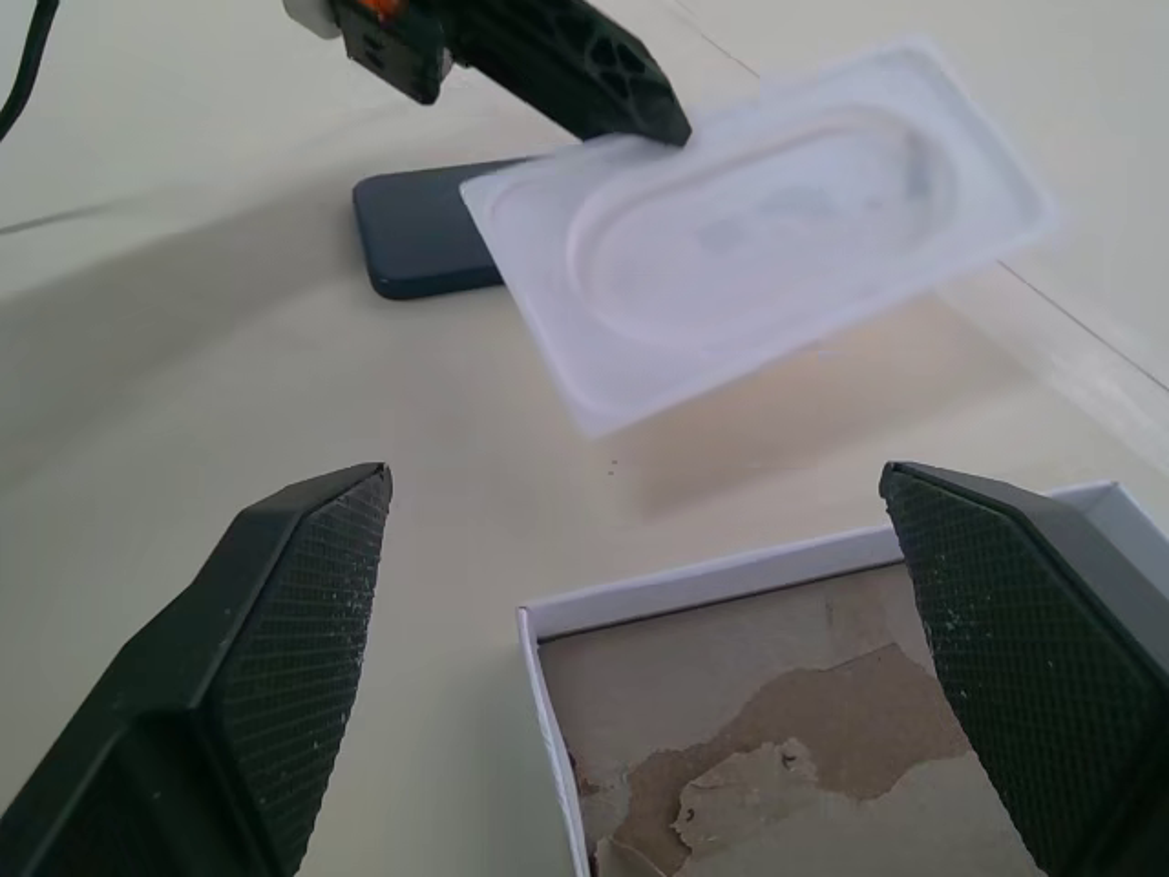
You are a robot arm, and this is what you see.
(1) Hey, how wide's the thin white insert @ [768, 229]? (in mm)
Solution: 79 millimetres
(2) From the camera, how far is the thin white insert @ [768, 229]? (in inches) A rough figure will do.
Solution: 9 inches
